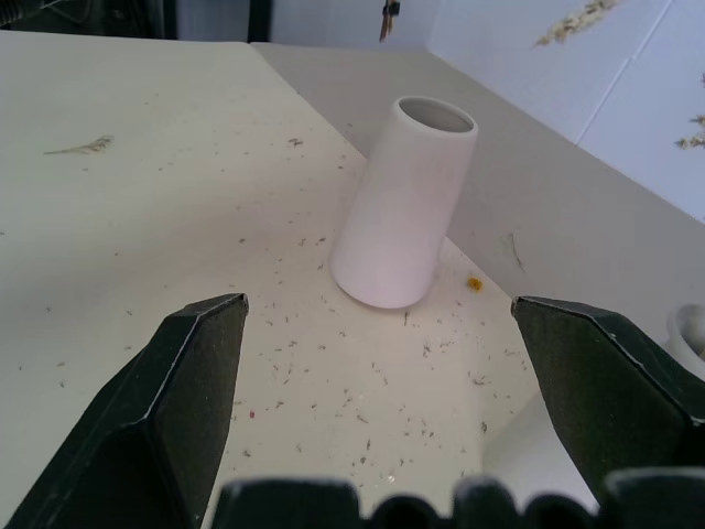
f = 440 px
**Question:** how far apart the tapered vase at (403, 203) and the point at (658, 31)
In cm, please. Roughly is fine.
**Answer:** I get 56 centimeters.

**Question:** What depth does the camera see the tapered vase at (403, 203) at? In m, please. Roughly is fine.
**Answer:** Roughly 0.27 meters.

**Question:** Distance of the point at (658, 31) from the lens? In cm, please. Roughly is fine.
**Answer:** The camera is 58 centimeters from the point at (658, 31).

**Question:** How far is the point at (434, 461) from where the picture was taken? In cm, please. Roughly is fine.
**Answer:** It's about 25 centimeters away.

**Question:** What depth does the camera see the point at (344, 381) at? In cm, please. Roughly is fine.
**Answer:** It's about 28 centimeters away.

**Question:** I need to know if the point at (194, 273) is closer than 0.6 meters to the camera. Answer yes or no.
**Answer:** Yes.

